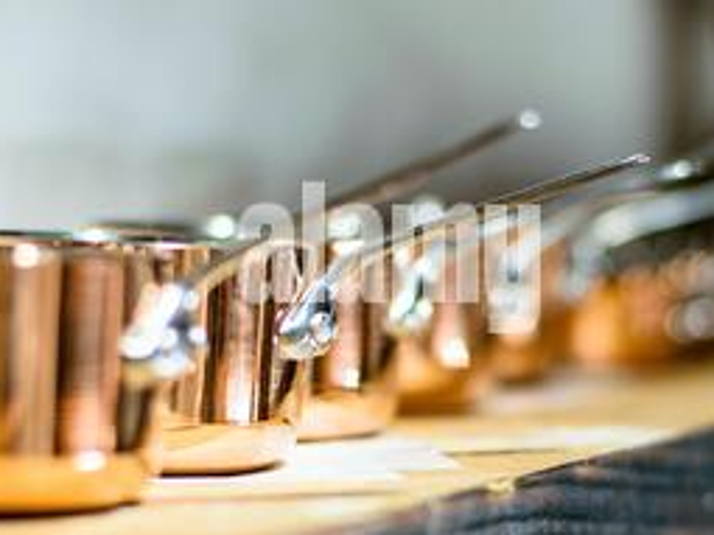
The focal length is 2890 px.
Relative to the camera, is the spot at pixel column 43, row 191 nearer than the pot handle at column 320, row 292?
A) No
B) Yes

A)

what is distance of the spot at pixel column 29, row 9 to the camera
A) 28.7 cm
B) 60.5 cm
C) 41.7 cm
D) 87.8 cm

D)

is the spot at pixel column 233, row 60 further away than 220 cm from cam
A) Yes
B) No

B)

